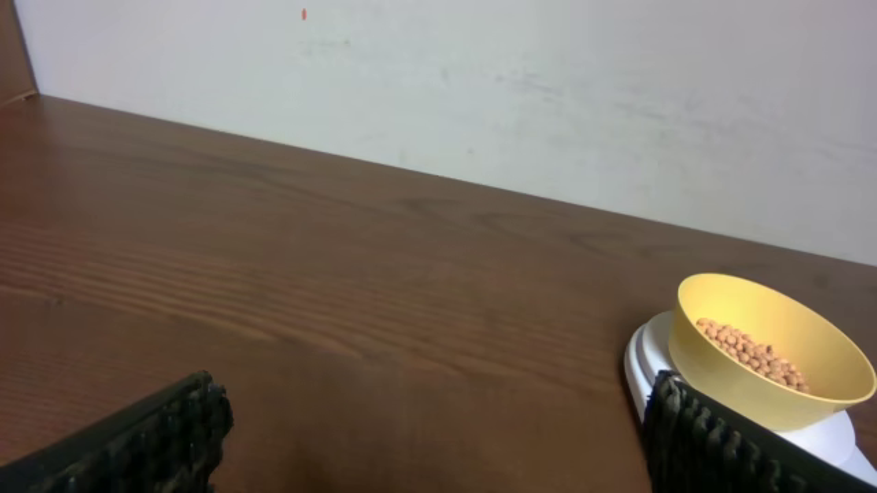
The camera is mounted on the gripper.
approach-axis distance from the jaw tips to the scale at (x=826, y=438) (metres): 0.130
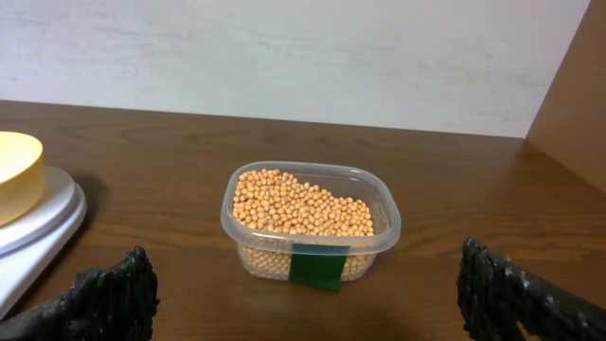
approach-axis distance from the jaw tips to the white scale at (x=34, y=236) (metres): 0.145
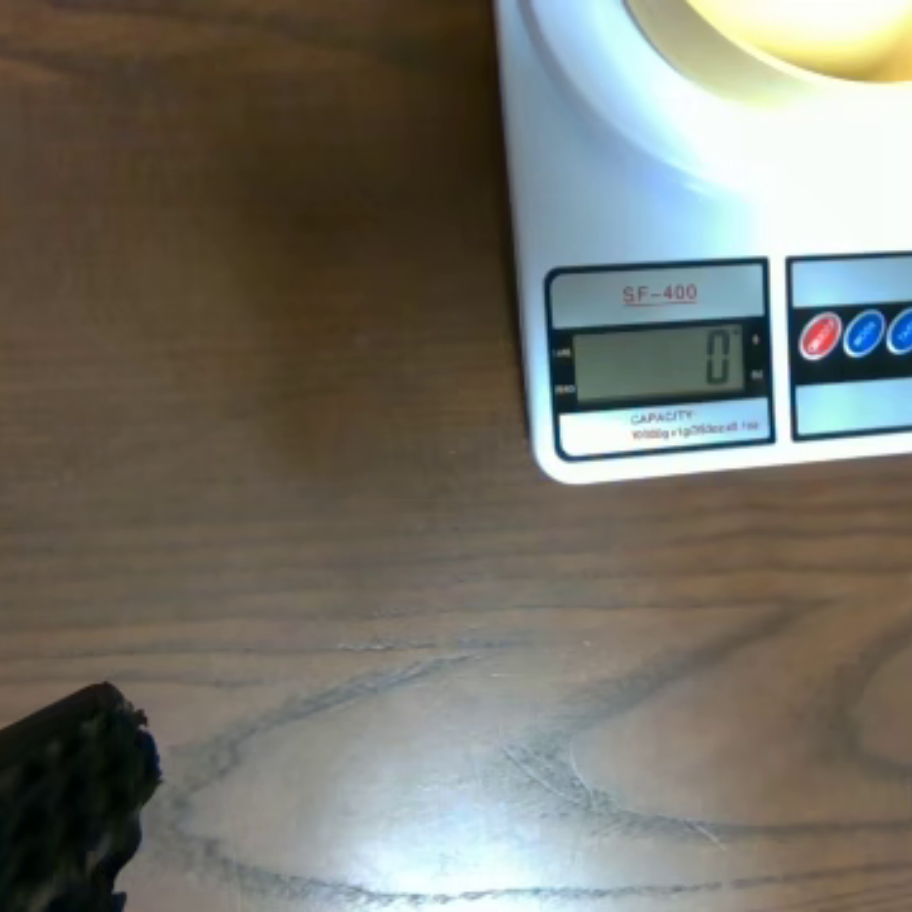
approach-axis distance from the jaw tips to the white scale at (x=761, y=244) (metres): 0.176
